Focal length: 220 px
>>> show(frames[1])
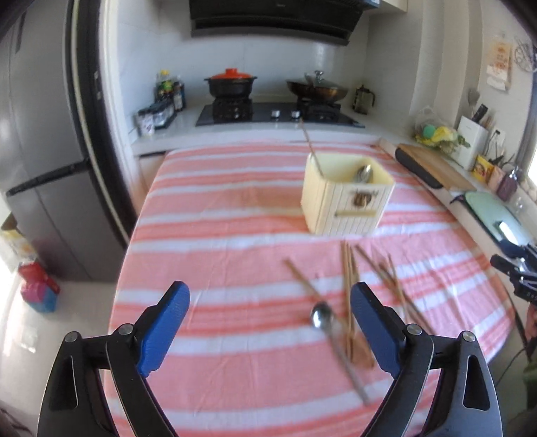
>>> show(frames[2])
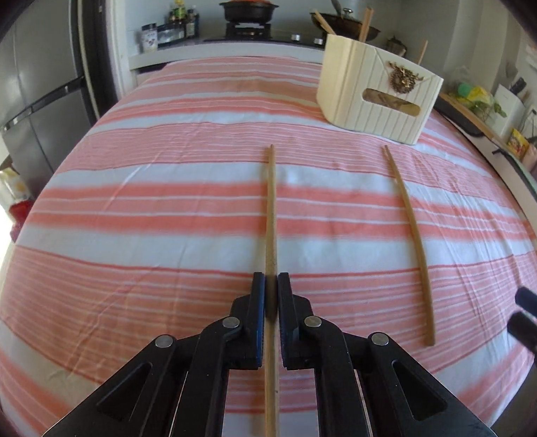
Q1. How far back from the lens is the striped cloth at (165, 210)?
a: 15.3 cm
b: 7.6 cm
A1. a

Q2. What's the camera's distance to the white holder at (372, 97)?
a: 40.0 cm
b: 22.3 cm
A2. b

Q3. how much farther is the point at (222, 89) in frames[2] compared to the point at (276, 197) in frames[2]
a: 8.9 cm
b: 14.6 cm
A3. b

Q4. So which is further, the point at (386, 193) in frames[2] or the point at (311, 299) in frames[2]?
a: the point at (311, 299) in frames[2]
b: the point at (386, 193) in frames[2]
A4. b

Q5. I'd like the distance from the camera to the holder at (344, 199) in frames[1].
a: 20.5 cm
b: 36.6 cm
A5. b

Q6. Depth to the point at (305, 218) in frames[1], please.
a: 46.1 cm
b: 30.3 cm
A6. a

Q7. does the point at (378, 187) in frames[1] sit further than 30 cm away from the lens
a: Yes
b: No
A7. a

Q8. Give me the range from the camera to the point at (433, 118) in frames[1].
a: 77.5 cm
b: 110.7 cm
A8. a

